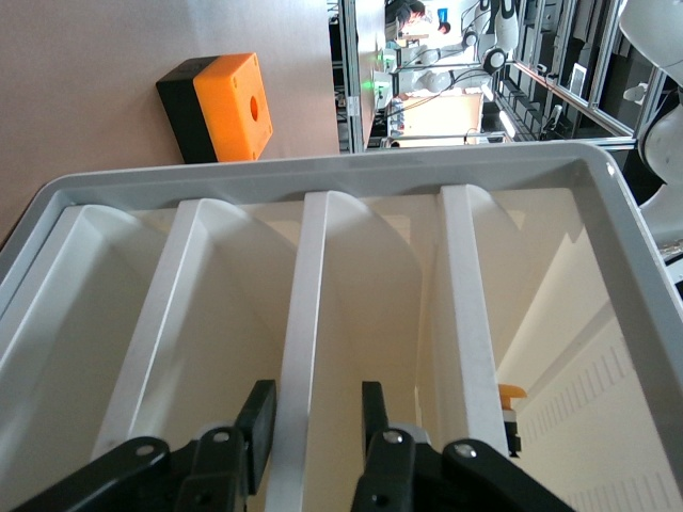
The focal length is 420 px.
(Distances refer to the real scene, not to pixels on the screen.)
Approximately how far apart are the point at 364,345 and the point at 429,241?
0.112m

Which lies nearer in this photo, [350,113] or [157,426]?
[157,426]

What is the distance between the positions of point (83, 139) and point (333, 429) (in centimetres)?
22.7

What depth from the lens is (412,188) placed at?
8.22 inches

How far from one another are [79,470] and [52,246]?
14.8cm

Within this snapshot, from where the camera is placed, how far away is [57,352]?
20.4 cm

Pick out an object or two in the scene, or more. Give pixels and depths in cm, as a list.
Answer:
- drawer [310, 320]: 16.9 cm

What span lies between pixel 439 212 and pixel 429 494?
0.132m

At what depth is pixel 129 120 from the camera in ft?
0.970

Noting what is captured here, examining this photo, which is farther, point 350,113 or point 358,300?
point 350,113

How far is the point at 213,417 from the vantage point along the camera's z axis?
0.215 meters

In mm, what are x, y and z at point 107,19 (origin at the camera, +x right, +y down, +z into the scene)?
(-158, -160, 273)

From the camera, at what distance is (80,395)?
0.218 metres

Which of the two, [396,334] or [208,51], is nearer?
[396,334]

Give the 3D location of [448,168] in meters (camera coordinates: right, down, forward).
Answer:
(0.050, -0.045, 0.199)

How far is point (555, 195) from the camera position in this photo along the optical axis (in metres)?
0.207

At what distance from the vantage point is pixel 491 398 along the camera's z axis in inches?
5.49

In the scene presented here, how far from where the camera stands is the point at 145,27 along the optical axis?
312 millimetres
